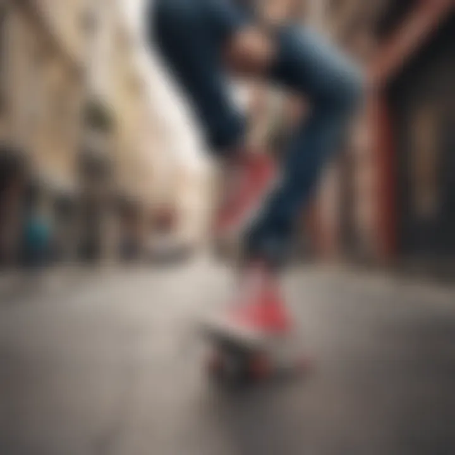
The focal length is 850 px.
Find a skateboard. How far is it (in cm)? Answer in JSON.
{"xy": [249, 356], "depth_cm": 233.5}
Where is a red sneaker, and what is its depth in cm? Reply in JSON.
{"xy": [244, 192], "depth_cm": 245.6}
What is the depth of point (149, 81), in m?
2.213
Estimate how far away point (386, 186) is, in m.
2.867
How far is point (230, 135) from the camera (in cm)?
230.9
